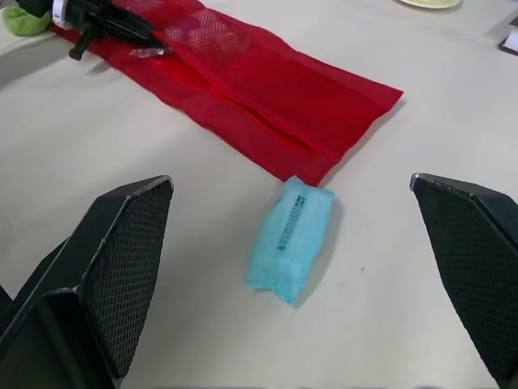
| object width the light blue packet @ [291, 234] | 4.5 cm |
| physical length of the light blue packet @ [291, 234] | 8.3 cm |
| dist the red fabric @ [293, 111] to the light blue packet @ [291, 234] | 15.1 cm |
